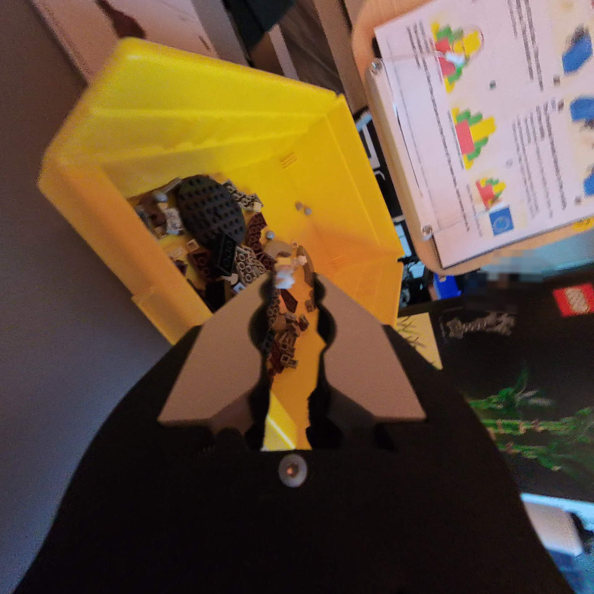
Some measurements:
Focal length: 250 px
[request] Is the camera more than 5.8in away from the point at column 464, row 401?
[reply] Nope
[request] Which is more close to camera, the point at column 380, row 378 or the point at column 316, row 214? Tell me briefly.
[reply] The point at column 380, row 378 is closer to the camera.
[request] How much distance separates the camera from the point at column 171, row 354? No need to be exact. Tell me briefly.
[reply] 3in from the camera.
